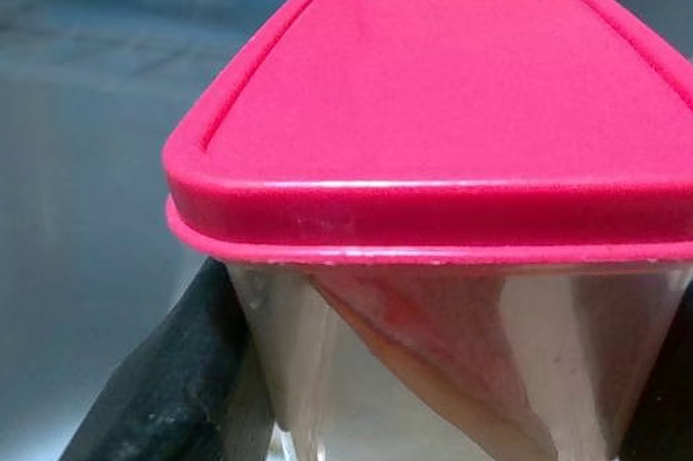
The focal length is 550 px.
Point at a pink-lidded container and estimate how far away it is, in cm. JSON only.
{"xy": [460, 184], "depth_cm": 5.3}
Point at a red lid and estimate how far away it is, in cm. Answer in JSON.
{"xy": [458, 118], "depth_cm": 6.5}
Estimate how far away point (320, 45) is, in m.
0.090
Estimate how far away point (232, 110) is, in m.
0.069
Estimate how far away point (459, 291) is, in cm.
6.1
